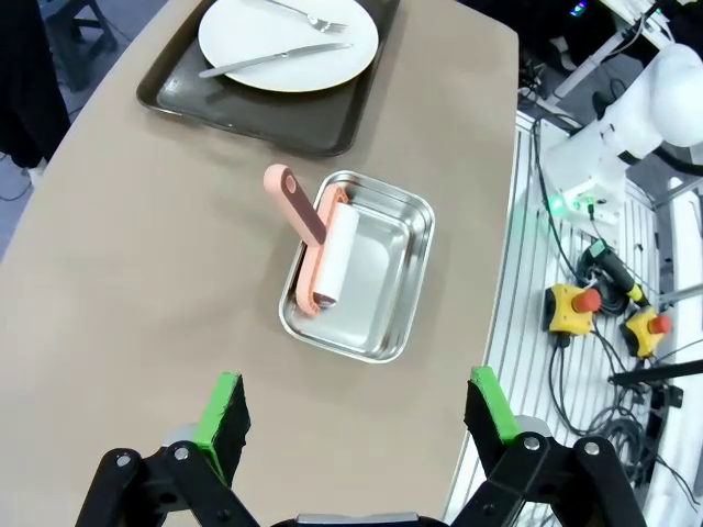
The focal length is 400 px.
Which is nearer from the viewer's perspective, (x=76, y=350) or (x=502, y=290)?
(x=76, y=350)

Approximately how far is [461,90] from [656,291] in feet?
2.183

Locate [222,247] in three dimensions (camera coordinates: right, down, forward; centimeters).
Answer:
(-13.9, -2.4, 41.8)

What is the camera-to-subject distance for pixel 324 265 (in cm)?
38.5

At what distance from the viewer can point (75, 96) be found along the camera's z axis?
4.067ft

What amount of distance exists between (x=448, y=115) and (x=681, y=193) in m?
0.768

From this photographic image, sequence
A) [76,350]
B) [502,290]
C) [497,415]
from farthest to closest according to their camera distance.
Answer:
[502,290], [76,350], [497,415]

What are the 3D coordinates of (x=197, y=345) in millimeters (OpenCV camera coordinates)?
(-158, 78, 386)

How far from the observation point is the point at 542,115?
1.738 metres

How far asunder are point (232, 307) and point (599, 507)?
0.383 m

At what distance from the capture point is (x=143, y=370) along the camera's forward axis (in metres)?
0.366

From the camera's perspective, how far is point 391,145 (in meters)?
0.498

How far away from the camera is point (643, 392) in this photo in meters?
0.651

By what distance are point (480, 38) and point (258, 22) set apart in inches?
15.29

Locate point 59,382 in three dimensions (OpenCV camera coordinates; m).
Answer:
(-0.314, 0.122, 0.338)

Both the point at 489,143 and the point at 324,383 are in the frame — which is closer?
the point at 324,383

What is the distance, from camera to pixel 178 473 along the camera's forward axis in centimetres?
8.7

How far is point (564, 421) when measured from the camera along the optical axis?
1.993 feet

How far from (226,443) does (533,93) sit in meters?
2.162

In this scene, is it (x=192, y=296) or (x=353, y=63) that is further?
(x=353, y=63)

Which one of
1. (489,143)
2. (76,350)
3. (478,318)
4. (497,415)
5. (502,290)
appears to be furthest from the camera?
(502,290)

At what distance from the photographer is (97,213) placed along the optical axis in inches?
15.53

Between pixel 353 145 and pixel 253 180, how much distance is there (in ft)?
0.439
